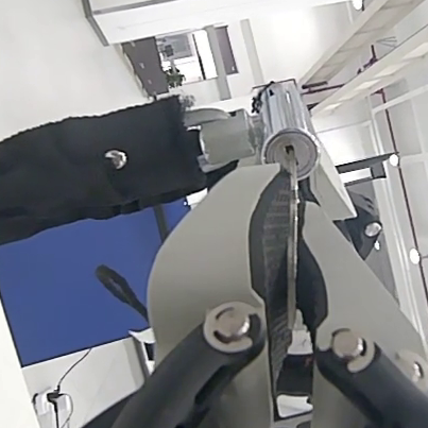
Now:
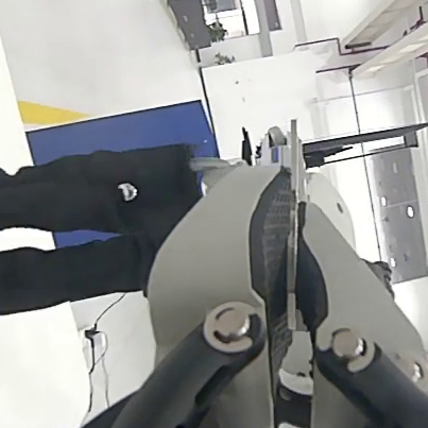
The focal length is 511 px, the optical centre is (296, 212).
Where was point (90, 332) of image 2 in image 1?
[53, 395]
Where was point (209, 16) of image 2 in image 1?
[166, 62]
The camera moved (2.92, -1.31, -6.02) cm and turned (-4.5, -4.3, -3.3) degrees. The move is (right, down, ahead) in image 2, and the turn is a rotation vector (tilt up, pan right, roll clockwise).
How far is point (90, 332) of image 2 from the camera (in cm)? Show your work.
In image 1: (53, 395)
Lens distortion: too large to triangulate
Depth ≈ 235.6 cm
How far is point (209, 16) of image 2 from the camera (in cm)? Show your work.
In image 1: (166, 62)
Lens distortion: small
Corrected for the turn = (166, 62) rotated by (4.5, 4.3, 3.3) degrees = (213, 14)
Parallax in x = 213 − 209 = 4 px, too small to triangulate
Depth ≈ 605.2 cm
